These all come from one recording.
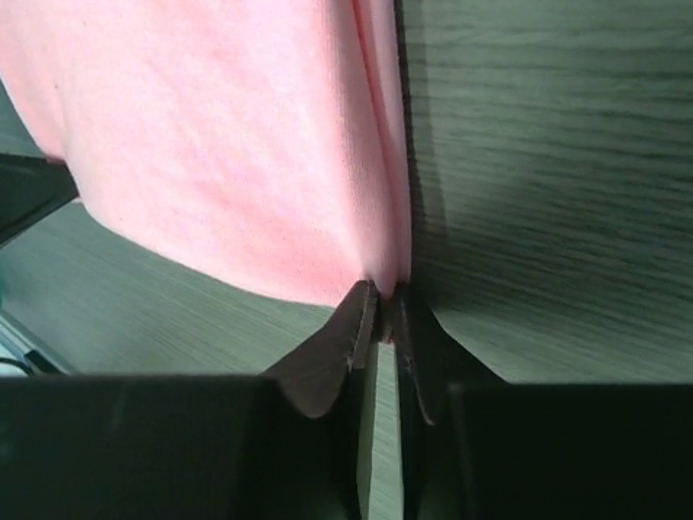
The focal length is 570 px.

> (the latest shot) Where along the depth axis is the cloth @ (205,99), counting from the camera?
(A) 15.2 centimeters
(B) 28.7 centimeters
A
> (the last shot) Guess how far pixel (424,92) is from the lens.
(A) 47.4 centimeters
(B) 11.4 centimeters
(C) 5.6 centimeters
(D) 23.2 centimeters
B
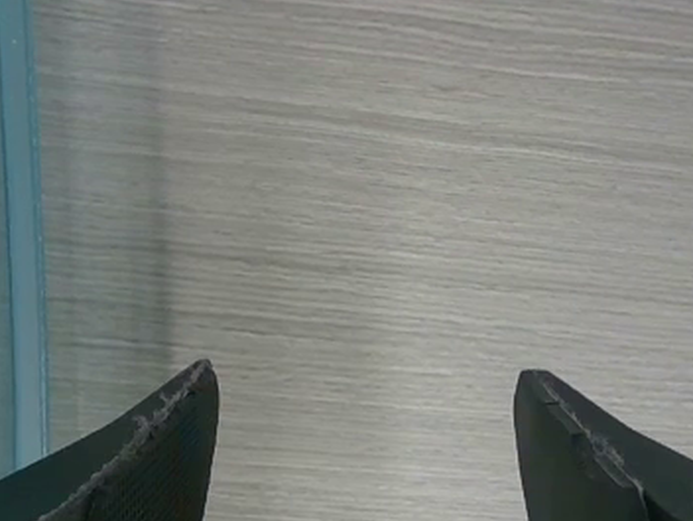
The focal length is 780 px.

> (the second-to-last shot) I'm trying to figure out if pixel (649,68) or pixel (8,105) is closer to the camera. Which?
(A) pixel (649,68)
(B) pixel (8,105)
A
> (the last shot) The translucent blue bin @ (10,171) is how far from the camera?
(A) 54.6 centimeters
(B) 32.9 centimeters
B
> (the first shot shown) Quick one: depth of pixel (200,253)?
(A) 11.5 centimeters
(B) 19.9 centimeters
B
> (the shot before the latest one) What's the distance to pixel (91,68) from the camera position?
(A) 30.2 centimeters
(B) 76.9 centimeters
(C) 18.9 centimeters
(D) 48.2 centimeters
C
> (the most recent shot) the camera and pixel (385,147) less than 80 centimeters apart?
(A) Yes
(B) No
A
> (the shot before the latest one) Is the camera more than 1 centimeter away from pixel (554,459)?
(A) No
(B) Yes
B
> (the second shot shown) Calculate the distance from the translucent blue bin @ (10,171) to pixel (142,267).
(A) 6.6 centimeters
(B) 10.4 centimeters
A
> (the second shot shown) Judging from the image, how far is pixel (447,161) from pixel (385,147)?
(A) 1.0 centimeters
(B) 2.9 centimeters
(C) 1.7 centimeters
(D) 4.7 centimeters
B
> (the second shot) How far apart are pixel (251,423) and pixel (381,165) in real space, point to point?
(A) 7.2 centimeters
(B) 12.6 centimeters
B
